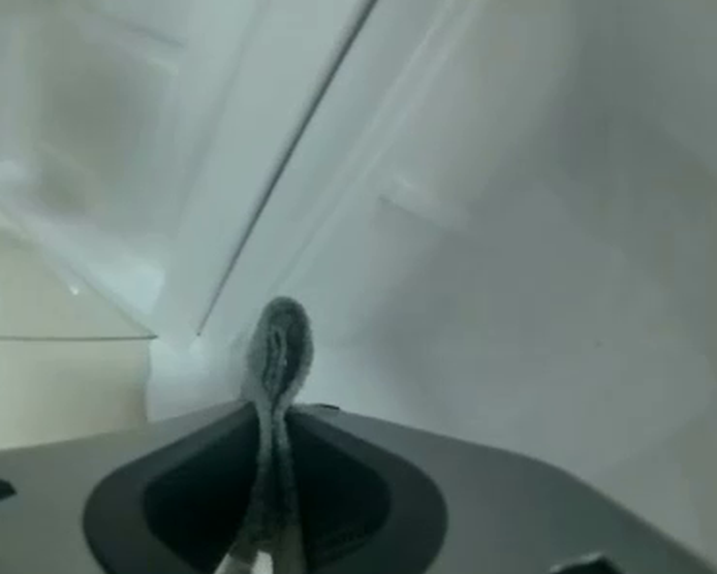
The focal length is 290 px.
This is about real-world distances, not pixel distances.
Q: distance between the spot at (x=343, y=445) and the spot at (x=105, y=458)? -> It's about 62 millimeters.
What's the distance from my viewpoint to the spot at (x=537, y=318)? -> Roughly 219 millimeters.
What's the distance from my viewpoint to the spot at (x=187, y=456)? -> Somewhere near 59 millimeters.
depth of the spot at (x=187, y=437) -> Maybe 67 millimeters.
